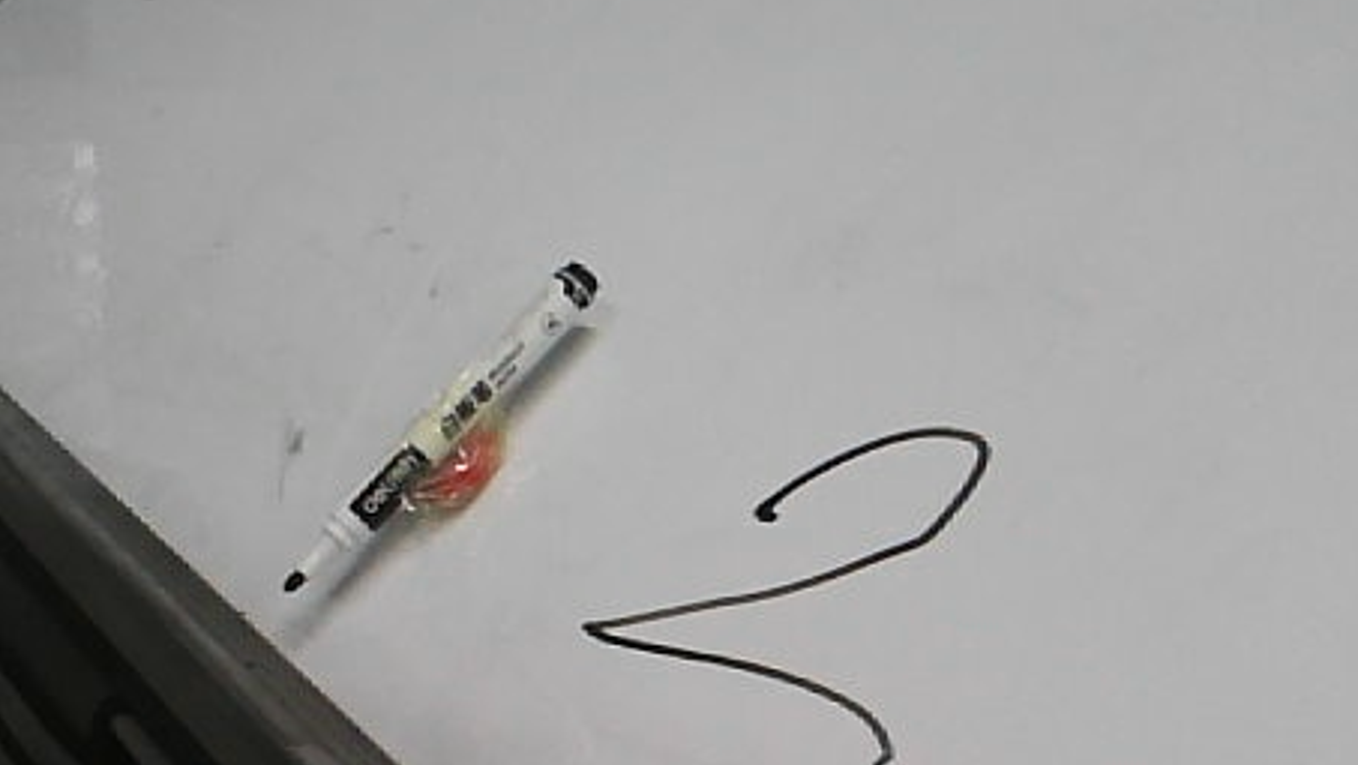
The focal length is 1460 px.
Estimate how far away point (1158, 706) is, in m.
0.325
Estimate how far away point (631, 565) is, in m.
0.416
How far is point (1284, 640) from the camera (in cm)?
32.1
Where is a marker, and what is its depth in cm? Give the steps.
Pixel: (544, 325)
Opposite edges: (286, 589), (589, 273)
Apparent size = sqrt((589 - 286)^2 + (589 - 273)^2) = 438 px
True size: about 13.6 cm
Depth = focal length * true size / apparent size = 1460 * 13.6 / 438 = 45.3 cm
